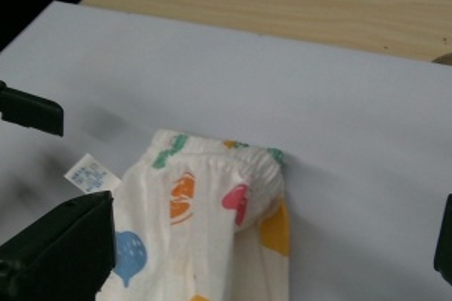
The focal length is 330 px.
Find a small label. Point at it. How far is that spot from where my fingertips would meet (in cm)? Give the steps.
Where the fingertips would meet: pixel (267, 196), depth ≈ 11.2 cm
Small label: pixel (89, 174), depth ≈ 24.7 cm
Ahead = object depth − fingertip depth = 24.7 − 11.2 = 13.5 cm
Right of the fingertips ≈ -12.3 cm
Down from the fingertips ≈ -0.8 cm
Total distance = √(ahead² + right² + down²) = √(13.5² + (-12.3)² + (-0.8)²) = 18.3 cm
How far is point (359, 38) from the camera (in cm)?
26.0
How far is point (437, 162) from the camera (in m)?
0.164
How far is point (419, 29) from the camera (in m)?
0.242
